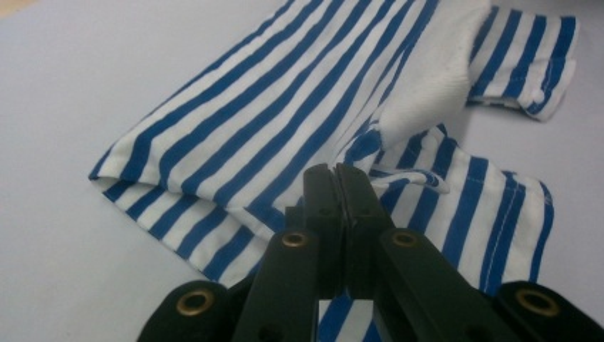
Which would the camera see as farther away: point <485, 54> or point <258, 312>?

point <485, 54>

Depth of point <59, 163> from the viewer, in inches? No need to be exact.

7 in

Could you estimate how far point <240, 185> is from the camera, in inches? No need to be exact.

7 in

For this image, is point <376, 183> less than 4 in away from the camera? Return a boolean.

false

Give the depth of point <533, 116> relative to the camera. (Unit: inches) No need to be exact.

8 in

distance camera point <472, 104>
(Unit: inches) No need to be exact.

8 in

